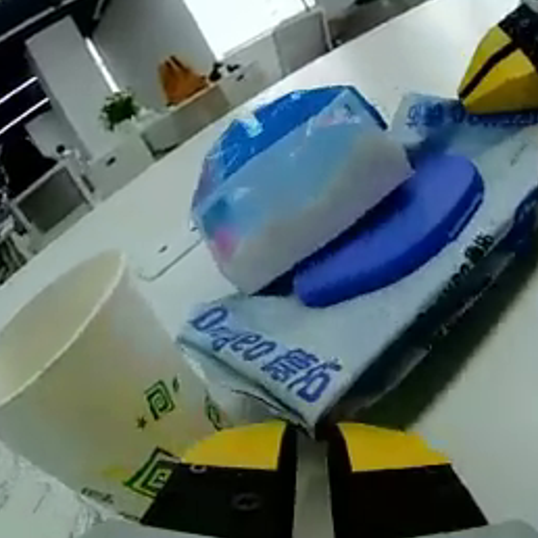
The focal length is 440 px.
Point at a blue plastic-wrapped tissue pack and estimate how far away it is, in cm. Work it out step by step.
Position in the image: (297, 169)
Opposite edges: (205, 238), (377, 112)
Apparent size = sqrt((377 - 205)^2 + (238 - 112)^2) = 213 px
True size: about 10.0 cm
Depth = focal length * true size / apparent size = 440 * 10.0 / 213 = 20.7 cm
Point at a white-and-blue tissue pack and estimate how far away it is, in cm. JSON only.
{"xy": [315, 365], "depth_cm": 13.1}
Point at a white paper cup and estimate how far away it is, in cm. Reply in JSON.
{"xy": [84, 386], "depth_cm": 8.9}
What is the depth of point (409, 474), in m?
0.080
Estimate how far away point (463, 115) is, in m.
0.237
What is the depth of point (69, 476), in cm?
9.1
